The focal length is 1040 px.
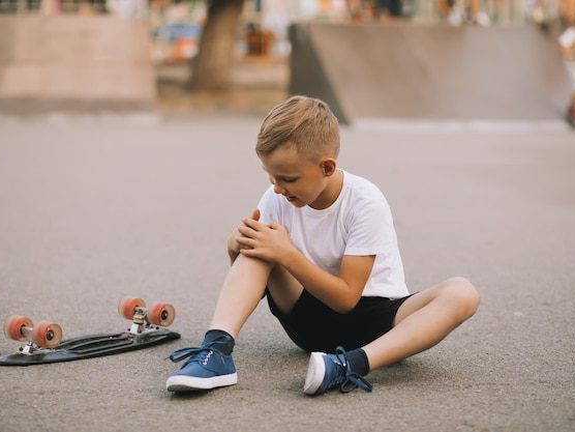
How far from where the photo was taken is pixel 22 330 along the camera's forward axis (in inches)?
158

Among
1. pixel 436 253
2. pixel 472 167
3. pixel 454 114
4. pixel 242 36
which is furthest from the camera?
pixel 242 36

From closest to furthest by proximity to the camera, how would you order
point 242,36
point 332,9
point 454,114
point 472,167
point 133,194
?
1. point 133,194
2. point 472,167
3. point 454,114
4. point 242,36
5. point 332,9

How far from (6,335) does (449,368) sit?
5.66 ft

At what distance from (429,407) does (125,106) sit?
1585 centimetres

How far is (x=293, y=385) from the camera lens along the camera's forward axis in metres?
3.81

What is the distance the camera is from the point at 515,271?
6267 millimetres

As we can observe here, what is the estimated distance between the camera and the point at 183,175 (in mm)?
11263

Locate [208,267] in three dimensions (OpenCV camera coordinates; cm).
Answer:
(-48, 32, 635)

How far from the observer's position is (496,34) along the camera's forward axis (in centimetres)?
2041

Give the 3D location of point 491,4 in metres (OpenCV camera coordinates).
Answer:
(5.22, -5.39, 26.49)

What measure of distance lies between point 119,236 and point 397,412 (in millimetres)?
4312

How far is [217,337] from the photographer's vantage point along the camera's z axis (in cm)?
371

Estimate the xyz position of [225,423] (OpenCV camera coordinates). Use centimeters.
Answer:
(-20, 67, 335)

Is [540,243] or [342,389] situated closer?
[342,389]

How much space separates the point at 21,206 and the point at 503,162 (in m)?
6.34

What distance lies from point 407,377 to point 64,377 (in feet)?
4.23

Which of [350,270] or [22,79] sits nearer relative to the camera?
[350,270]

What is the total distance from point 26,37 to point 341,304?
1691 centimetres

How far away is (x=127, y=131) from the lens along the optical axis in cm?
1708

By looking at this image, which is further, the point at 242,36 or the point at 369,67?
the point at 242,36

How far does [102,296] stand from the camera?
546cm

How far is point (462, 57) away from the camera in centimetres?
1964
